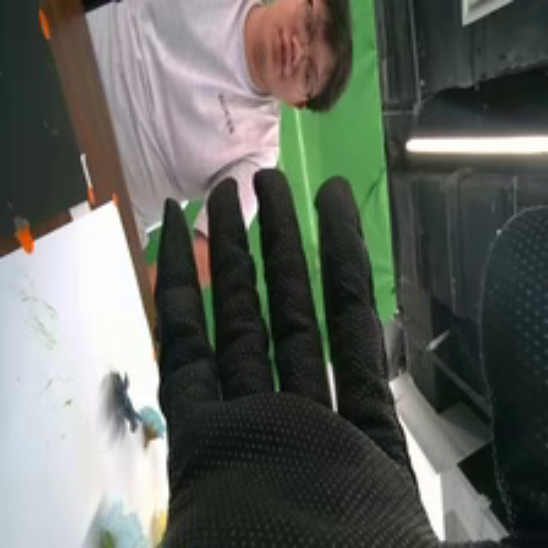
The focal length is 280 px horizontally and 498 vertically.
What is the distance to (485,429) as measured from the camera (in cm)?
275.5

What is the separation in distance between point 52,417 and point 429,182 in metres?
2.415

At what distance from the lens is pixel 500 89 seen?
1660 millimetres

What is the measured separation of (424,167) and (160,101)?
2.092 meters

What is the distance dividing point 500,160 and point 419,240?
75.9 centimetres

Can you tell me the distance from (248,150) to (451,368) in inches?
104.87

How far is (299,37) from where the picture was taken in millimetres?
681

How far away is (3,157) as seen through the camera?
212 millimetres

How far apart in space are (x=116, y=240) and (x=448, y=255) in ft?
7.641

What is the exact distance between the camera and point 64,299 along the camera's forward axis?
24.9 centimetres

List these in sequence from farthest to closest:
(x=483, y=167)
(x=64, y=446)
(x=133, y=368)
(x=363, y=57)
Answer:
1. (x=483, y=167)
2. (x=363, y=57)
3. (x=133, y=368)
4. (x=64, y=446)

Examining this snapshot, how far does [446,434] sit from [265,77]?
10.217ft

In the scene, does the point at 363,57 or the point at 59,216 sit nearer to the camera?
the point at 59,216

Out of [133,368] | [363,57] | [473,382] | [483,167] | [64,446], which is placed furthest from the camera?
[473,382]

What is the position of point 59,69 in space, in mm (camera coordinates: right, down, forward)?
(-243, -128, 307)

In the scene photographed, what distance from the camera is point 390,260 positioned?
146.5 cm

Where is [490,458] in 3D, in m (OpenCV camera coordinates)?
(1.989, 0.978, 2.550)

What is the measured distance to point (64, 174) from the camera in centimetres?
28.1

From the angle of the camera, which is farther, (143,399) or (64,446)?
(143,399)

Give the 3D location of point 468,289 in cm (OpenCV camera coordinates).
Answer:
(141.2, 7.3, 202.1)

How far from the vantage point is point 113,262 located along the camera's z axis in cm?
34.9

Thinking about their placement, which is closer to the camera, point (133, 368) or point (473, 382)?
point (133, 368)

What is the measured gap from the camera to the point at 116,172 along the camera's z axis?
0.409 meters
